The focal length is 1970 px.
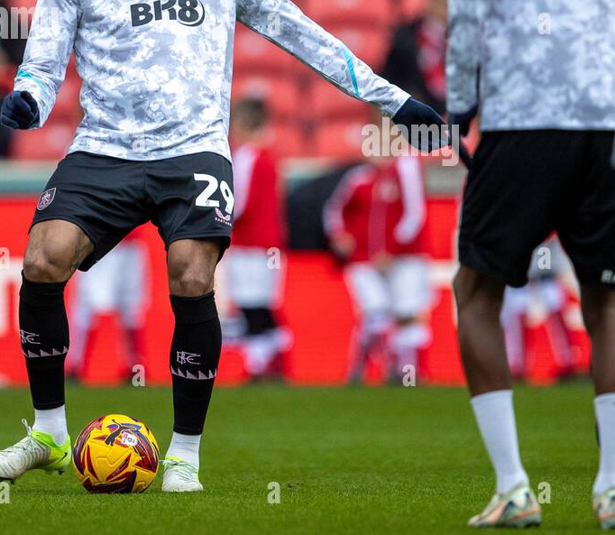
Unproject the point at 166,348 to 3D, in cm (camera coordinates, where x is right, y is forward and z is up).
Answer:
(-100, 1410, -57)

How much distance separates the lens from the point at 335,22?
16049mm

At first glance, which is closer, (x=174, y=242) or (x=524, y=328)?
(x=174, y=242)

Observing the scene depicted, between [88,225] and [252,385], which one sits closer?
[88,225]

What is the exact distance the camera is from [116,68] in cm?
715

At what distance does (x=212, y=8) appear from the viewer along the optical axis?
7.25 metres

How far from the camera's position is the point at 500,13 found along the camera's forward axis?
6012mm

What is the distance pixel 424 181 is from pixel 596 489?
27.1ft

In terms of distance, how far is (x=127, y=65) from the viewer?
7144 millimetres

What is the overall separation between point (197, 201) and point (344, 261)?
23.5 feet

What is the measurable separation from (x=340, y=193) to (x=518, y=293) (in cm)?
150

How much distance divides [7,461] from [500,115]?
2.39 m

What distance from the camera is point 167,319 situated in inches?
558

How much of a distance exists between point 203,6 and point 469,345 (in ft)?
6.24

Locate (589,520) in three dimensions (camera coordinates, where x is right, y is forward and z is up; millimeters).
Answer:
(892, 6236, -799)

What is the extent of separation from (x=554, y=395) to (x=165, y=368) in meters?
3.17

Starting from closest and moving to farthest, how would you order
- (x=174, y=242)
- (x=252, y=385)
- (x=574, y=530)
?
(x=574, y=530)
(x=174, y=242)
(x=252, y=385)

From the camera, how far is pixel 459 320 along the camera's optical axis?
20.0ft

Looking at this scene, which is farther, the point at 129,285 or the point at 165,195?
the point at 129,285

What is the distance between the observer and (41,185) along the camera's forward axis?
14247mm

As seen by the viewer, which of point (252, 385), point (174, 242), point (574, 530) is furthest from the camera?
point (252, 385)

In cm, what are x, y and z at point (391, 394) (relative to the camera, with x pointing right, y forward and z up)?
(55, 1279, -82)

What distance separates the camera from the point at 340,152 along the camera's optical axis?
15.5 meters
